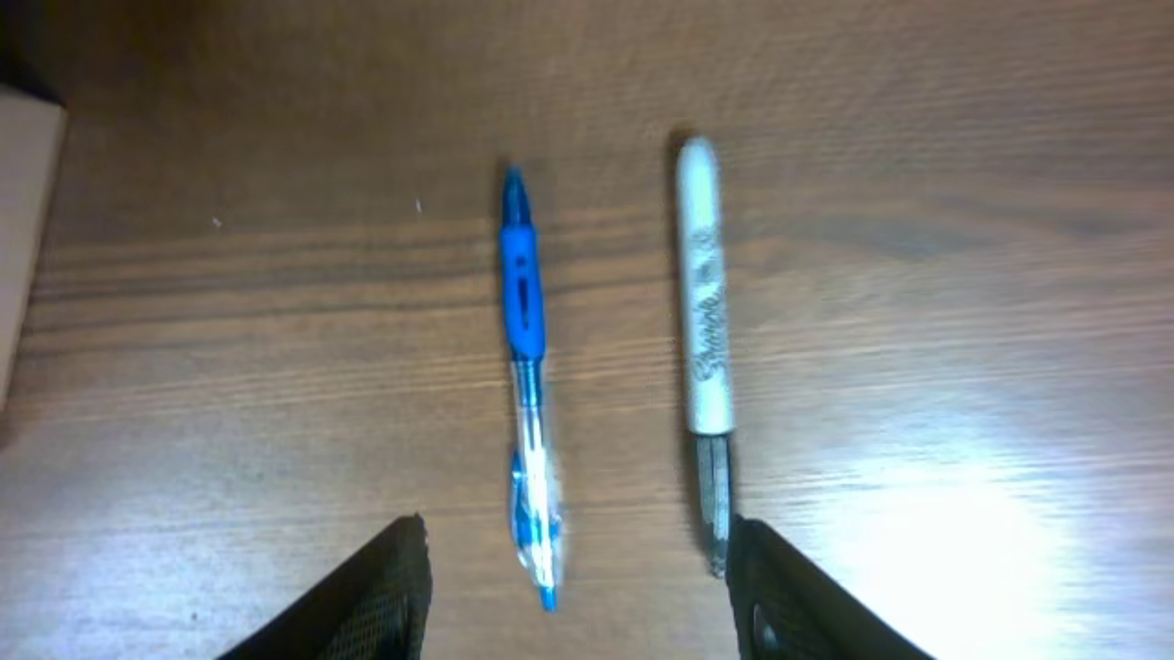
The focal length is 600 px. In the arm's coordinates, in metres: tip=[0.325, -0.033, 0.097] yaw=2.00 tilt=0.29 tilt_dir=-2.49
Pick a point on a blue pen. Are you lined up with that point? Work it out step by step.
Blue pen: pixel (536, 523)
Spot straight below the gripper: (603, 391)
Offset right in the image ≈ -0.022 m
Offset up in the image ≈ -0.045 m
Image right, in the arm's axes = (cos(yaw), sin(yaw)) = (cos(2.00), sin(2.00)) = (-0.416, 0.909)
Image up, in the arm's axes = (-sin(yaw), cos(yaw)) = (-0.909, -0.416)
Move = offset right × image right + offset up × image up = -0.022 × (-0.416, 0.909) + (-0.045) × (-0.909, -0.416) = (0.050, -0.001) m
New position = tip + move = (0.325, -0.033) + (0.050, -0.001) = (0.375, -0.034) m
Distance to move = √(0.050² + (-0.001)²) = 0.050 m
Lined up (within 0.02 m)? 0.050 ≥ 0.02, so no
